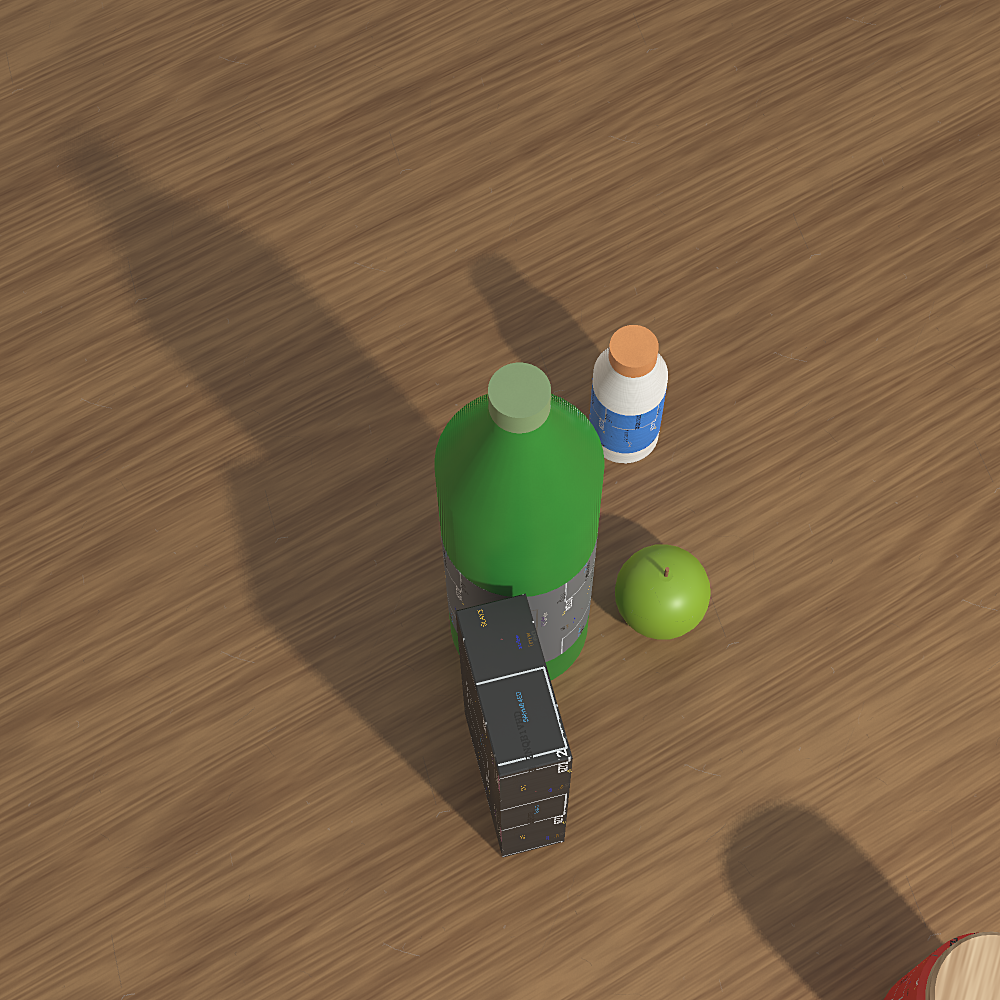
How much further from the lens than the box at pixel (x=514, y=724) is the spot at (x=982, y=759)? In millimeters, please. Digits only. 175
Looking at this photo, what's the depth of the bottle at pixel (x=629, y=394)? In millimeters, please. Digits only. 1063
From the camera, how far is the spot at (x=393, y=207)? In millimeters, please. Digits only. 1230
